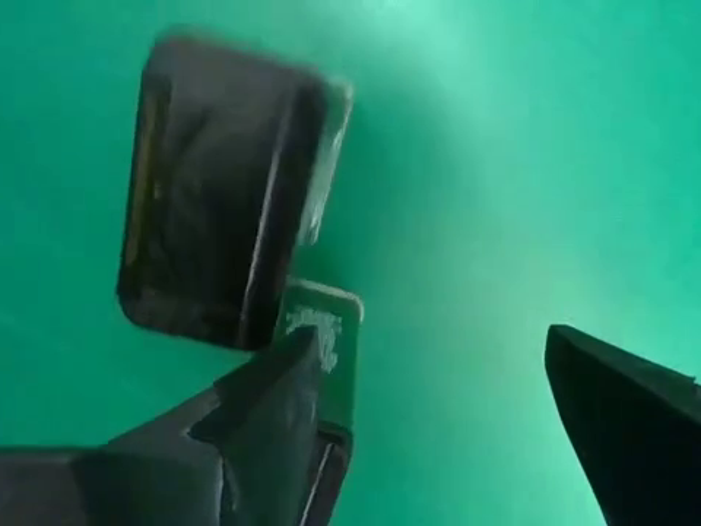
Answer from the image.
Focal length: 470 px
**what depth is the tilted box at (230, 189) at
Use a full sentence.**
The depth of the tilted box at (230, 189) is 4 inches.

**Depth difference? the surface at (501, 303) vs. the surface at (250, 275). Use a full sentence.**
Seen from the camera, the surface at (501, 303) lies further off than the surface at (250, 275) by about 4 inches.

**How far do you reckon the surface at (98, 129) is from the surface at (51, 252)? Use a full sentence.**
The Euclidean distance from the surface at (98, 129) to the surface at (51, 252) measures 2 inches.

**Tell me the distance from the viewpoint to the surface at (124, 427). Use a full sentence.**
From the viewpoint of this photo, the surface at (124, 427) is 8 inches away.

